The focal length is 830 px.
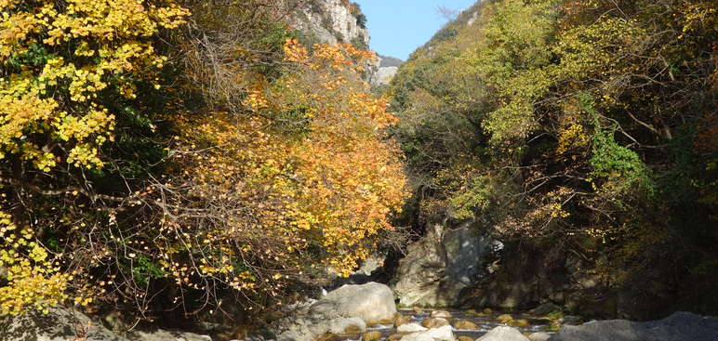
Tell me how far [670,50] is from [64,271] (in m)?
17.9

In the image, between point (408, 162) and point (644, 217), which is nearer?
point (644, 217)

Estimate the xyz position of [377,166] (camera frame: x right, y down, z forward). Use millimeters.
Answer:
(470, -96, 21402)

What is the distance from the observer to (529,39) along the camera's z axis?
31139mm

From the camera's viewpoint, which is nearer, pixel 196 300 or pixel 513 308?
pixel 196 300

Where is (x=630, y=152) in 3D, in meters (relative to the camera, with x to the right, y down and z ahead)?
(8.29, -0.54, 25.21)

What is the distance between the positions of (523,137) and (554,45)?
3.70m

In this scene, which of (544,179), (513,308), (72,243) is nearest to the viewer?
(72,243)

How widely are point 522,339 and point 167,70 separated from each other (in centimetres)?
1164

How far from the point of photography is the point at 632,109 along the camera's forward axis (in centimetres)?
2747

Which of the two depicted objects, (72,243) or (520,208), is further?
(520,208)

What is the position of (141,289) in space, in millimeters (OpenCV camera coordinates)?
(-4822, 2645, 18624)

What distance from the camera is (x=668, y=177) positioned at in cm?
2169

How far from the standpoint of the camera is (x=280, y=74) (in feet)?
73.1

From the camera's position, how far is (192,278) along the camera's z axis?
65.6 ft

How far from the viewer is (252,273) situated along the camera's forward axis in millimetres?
19048

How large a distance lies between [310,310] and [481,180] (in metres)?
11.1

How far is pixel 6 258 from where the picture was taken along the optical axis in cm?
1397

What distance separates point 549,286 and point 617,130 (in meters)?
9.70

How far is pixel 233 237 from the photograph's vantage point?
16.1 metres

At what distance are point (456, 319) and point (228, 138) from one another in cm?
1750

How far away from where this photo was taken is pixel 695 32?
23.6 metres

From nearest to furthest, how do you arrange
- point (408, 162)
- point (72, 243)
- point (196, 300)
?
1. point (72, 243)
2. point (196, 300)
3. point (408, 162)
